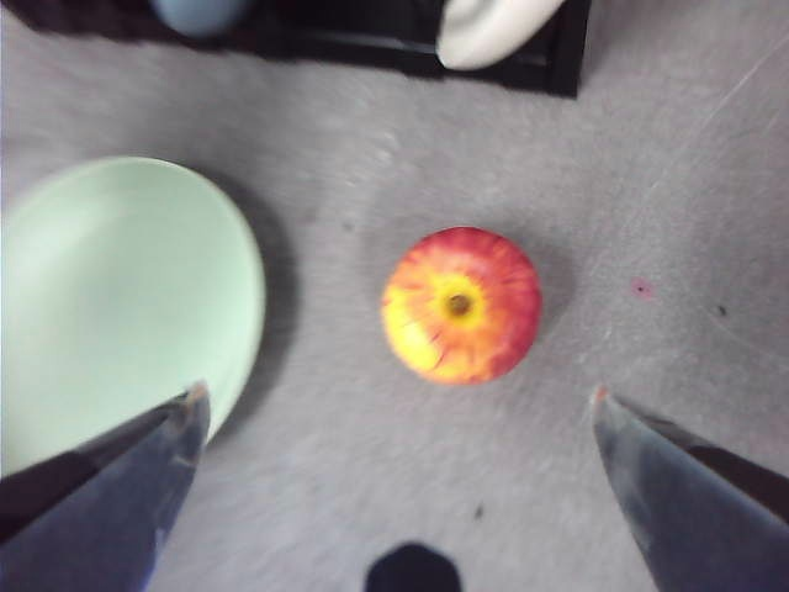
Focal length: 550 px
Input: Along the approach direction, how far must the gripper still advance to reach the apple at <462, 305> (cm)?
Output: 9.8 cm
Input: Quick one: is the plate at <117, 302> leftward of the tool tip? Reply YES or NO.
Output: YES
Input: From the jaws, how far left or right is the apple at <462, 305> (cm)?
Output: Right by 2.5 cm
Input: From the tips of the fingers, how far forward along the approach axis is the plate at <117, 302> (cm)?
Output: 19.4 cm
